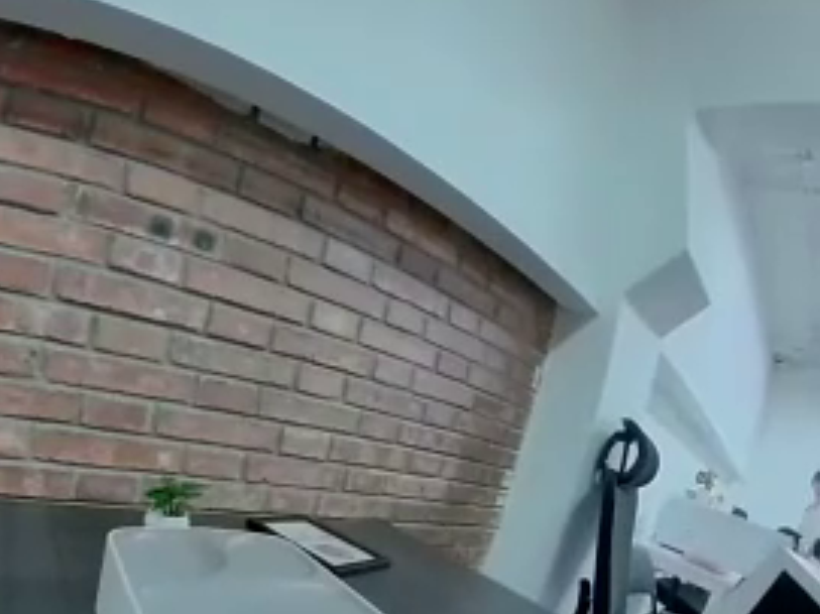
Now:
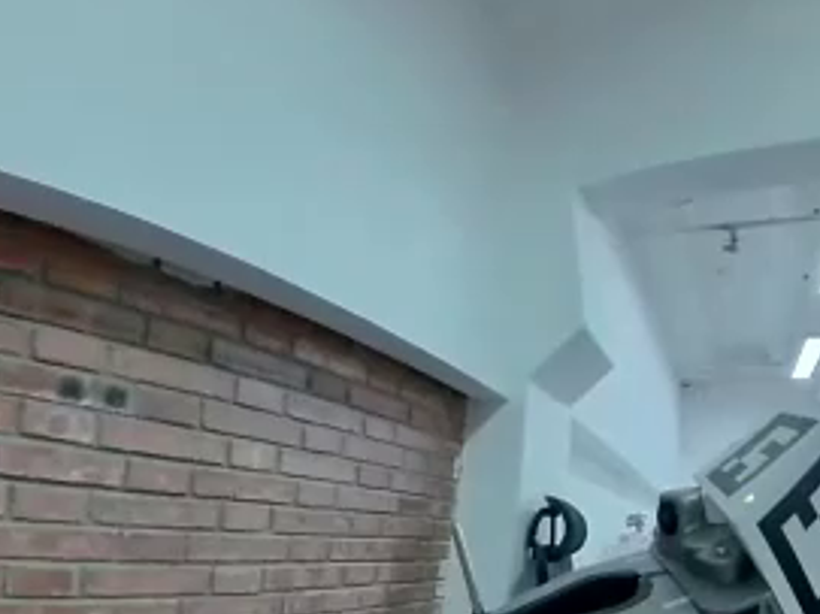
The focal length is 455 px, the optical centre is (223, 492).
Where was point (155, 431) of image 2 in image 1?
[240, 280]
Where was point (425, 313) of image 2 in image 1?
[524, 202]
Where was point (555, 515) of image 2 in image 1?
[629, 441]
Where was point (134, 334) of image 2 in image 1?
[227, 180]
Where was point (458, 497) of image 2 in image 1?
[533, 408]
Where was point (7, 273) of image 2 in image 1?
[104, 110]
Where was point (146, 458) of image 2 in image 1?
[229, 306]
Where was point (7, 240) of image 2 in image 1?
[106, 78]
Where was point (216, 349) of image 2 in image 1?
[308, 206]
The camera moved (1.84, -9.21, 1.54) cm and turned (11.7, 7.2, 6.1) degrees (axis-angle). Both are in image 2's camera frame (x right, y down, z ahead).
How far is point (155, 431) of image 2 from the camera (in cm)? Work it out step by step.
Match in image 1: (240, 280)
Lens distortion: too large to triangulate
Depth ≈ 72.8 cm
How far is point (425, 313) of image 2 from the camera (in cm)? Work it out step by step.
Match in image 1: (524, 202)
Lens distortion: too large to triangulate
Depth ≈ 88.6 cm
